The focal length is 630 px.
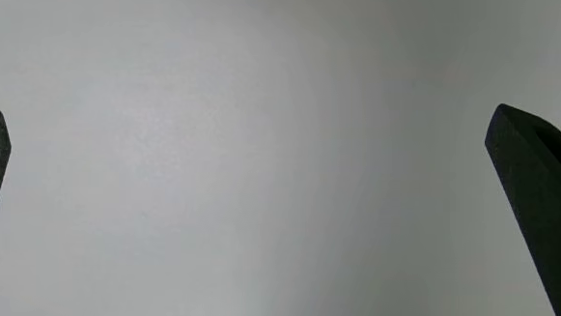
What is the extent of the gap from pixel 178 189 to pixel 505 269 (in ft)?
0.541

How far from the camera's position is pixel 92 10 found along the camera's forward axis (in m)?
0.273

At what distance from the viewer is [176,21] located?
0.909ft

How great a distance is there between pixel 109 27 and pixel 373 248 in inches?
6.44

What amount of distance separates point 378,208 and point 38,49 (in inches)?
6.92

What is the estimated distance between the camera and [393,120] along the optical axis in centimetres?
29.7

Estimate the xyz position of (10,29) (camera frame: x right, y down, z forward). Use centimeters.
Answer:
(-12.3, -5.8, 27.2)

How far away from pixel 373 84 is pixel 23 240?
0.607 ft

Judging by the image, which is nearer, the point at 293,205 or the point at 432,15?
the point at 432,15

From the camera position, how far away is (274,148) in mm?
297

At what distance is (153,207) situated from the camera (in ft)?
0.987

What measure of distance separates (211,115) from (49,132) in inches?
3.05

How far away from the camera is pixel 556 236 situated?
108 millimetres

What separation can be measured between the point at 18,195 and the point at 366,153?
0.169 metres

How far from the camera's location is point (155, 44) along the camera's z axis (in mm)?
279

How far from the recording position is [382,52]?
288 millimetres

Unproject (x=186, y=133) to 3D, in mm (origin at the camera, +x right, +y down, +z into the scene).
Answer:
(-45, -11, 292)

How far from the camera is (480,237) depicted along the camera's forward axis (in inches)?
12.49

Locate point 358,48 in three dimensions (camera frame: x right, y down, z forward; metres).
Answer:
(0.034, -0.049, 0.287)

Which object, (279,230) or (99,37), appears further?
(279,230)
